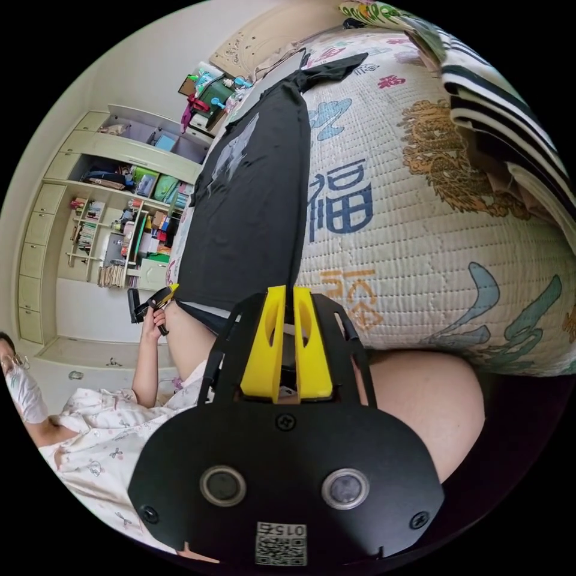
which one closer to camera, the spot at pixel 401,361 or the spot at pixel 398,168? Reply in plain English. Answer: Pretty sure it's the spot at pixel 398,168.
the camera and the spot at pixel 389,222 less than 30 centimetres apart? Yes or no? Answer: yes
How much distance separates the camera from the spot at pixel 319,348? Reply in plain English. Answer: About 7.6 centimetres from the camera.
Of the spot at pixel 334,430 and the spot at pixel 320,359, which lies nearer to the camera? Reply in plain English. Answer: It looks like the spot at pixel 334,430 is nearer.
Estimate depth: the spot at pixel 284,181. Reply in plain English. Answer: The depth is 23.7 centimetres.
how far between the spot at pixel 334,430 and the spot at pixel 284,181
Reply in plain English. Answer: Around 29.4 centimetres, point to point.
